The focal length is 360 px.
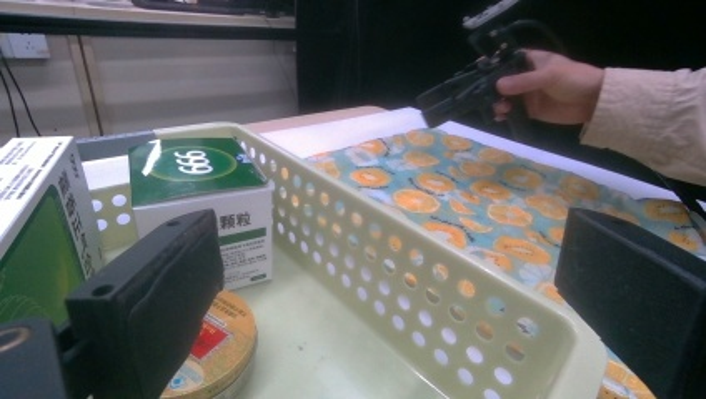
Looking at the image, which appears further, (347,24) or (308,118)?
(347,24)

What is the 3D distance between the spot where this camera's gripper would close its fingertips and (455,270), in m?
0.078

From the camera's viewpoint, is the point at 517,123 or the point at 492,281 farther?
the point at 517,123

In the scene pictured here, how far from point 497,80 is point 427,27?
34.61 inches

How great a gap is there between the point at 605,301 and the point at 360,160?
1.292 feet

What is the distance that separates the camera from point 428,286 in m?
0.189

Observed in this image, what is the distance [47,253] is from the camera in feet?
0.535

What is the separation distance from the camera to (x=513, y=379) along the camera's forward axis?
0.165 meters

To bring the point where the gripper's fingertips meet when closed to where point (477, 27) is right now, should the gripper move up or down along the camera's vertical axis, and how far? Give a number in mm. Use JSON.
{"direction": "up", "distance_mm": 195}

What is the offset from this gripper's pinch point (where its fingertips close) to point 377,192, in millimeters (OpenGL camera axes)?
(16, 16, -280)

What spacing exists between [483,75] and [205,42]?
4.500 ft

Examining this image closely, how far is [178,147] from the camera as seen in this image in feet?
0.833

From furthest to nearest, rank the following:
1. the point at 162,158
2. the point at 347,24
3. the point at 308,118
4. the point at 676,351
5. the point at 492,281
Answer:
the point at 347,24
the point at 308,118
the point at 162,158
the point at 492,281
the point at 676,351

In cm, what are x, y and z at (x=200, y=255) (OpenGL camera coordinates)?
(-3.5, -1.3, -8.3)

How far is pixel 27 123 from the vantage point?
1.162m

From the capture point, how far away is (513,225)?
36.7cm

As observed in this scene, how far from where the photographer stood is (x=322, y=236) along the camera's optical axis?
251 millimetres

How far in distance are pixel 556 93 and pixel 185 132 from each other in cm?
37.8

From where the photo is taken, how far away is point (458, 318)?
18.2cm

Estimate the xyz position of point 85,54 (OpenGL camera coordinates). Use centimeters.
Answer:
(-89.4, 48.8, -119.7)

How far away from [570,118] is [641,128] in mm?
67

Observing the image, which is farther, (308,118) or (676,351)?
(308,118)

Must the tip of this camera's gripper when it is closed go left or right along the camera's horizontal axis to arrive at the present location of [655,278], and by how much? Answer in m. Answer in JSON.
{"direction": "right", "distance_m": 0.046}

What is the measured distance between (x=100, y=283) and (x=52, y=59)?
4.892ft

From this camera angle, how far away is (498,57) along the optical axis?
0.403 meters

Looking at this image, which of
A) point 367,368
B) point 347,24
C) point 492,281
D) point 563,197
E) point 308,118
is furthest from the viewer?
point 347,24

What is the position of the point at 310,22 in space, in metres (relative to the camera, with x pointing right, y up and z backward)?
(-0.176, 0.730, -1.479)
